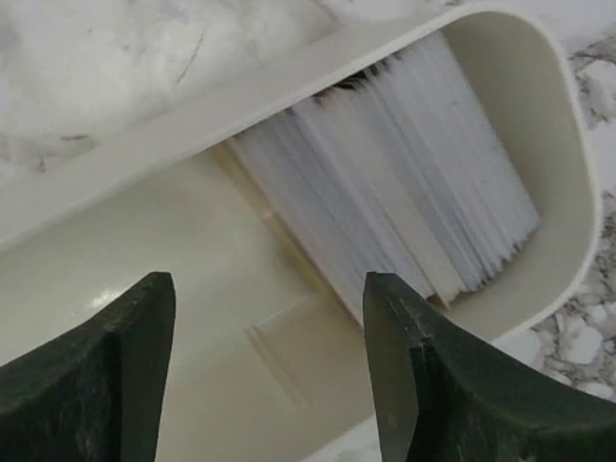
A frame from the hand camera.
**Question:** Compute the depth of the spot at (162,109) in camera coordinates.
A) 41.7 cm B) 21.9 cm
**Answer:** B) 21.9 cm

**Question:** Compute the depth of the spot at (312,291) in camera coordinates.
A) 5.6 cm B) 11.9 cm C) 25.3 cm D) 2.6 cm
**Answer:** C) 25.3 cm

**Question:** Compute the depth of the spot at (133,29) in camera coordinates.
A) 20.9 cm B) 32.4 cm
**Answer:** A) 20.9 cm

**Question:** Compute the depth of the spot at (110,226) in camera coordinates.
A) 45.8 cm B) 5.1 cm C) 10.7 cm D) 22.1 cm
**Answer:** D) 22.1 cm

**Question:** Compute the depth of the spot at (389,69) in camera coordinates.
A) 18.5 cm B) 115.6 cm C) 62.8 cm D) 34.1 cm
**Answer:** A) 18.5 cm

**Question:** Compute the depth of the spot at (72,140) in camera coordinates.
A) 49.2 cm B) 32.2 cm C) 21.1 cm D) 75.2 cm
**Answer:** C) 21.1 cm

